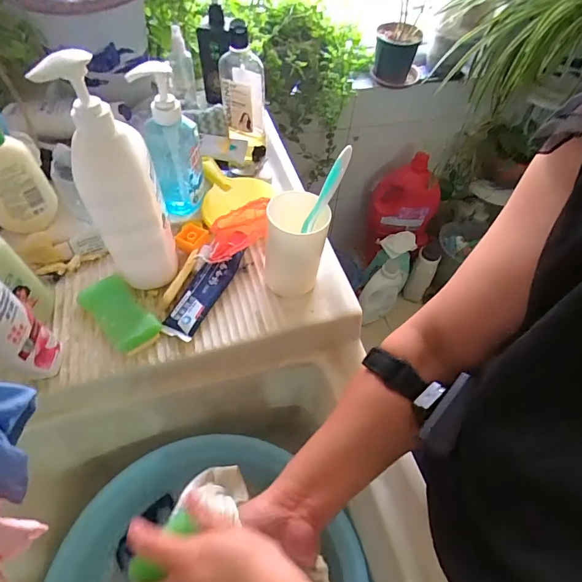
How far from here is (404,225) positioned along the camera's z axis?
1659 millimetres

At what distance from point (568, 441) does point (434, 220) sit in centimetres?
155.6

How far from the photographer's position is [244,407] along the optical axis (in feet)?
1.84

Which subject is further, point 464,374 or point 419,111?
point 419,111

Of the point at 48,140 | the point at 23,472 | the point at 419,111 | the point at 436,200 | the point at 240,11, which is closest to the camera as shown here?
the point at 23,472

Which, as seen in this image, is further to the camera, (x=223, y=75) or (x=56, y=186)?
(x=223, y=75)

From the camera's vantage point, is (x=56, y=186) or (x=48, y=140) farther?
(x=48, y=140)

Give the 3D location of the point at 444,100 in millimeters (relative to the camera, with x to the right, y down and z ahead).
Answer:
(544, -675, 1440)

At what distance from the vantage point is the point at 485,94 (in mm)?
1297

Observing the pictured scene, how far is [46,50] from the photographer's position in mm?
666

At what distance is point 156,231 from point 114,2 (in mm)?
359

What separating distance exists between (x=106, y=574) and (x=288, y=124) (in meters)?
1.14

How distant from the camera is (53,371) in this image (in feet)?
1.43

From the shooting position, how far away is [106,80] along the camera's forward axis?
2.268 ft

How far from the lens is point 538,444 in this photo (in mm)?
248

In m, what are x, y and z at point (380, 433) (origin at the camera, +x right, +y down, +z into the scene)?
(0.081, 0.129, 0.367)

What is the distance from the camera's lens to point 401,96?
1332 millimetres

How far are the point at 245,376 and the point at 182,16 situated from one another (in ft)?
2.25

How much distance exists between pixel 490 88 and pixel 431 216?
509mm

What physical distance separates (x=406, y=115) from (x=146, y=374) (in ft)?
4.36

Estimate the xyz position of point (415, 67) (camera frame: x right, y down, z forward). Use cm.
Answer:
(41.7, -74.8, 135.8)

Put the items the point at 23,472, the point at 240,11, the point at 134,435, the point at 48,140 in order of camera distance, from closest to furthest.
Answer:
the point at 23,472, the point at 134,435, the point at 48,140, the point at 240,11

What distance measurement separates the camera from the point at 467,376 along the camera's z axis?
0.34 meters
